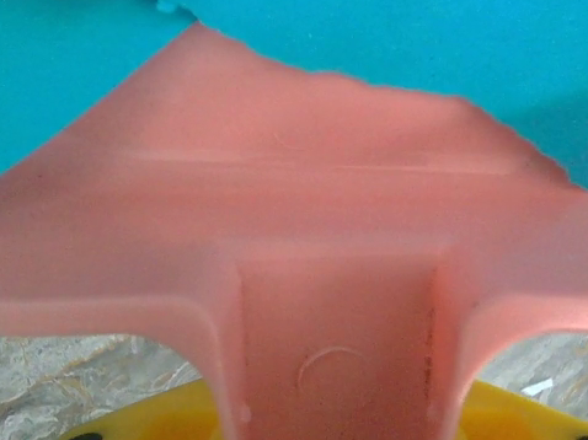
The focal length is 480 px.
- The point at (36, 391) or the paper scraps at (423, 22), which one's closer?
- The paper scraps at (423, 22) is nearer.
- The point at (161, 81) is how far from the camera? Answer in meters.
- Maybe 0.073 meters.
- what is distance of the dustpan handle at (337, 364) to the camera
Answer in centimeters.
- The depth is 5.5 centimeters.
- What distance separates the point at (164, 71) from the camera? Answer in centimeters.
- 7.3 centimeters, roughly.
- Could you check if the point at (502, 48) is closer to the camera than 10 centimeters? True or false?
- True.
